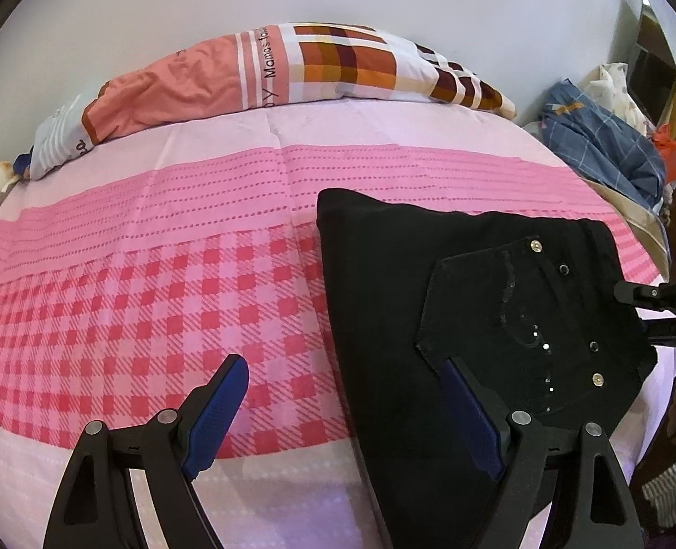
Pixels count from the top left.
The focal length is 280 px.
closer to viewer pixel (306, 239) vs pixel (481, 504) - Pixel (481, 504)
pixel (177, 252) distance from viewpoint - 19.4 cm
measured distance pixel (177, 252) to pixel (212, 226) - 3.7 cm
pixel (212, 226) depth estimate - 21.4 cm
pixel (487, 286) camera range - 15.7 cm
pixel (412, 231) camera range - 17.3 cm
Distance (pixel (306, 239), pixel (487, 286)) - 13.3 cm
